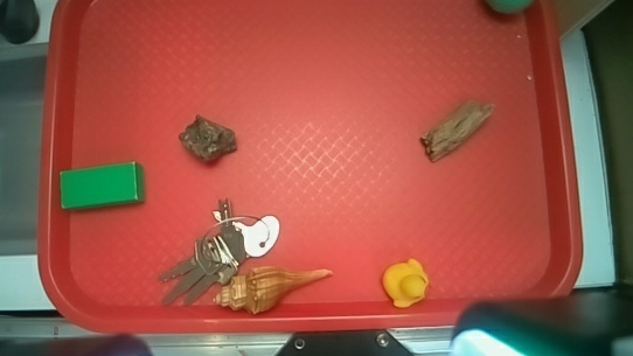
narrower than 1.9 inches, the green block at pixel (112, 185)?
yes

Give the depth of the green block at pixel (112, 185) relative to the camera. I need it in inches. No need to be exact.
11 inches

